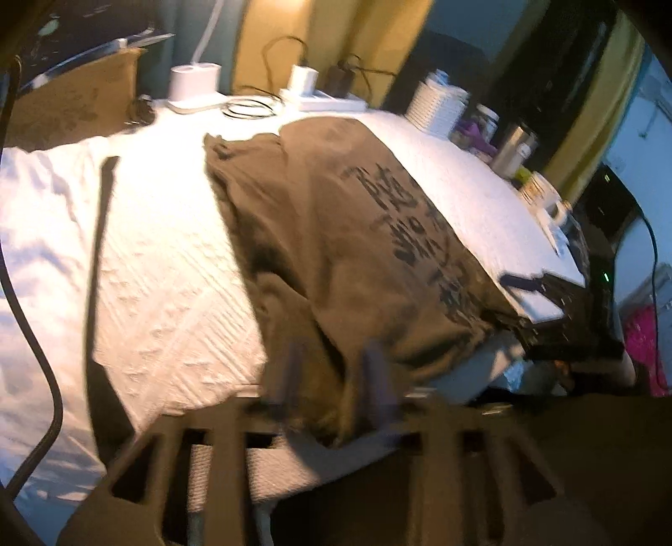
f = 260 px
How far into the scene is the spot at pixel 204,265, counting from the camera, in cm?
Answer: Around 17.5 cm.
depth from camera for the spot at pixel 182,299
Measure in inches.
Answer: Around 6.1 in.
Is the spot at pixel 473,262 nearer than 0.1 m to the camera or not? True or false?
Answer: False.
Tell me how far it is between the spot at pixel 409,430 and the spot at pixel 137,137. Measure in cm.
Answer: Around 41.8 cm.
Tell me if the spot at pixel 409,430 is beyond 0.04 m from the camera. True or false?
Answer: True.
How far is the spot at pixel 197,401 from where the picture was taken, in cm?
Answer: Around 12.2 cm.
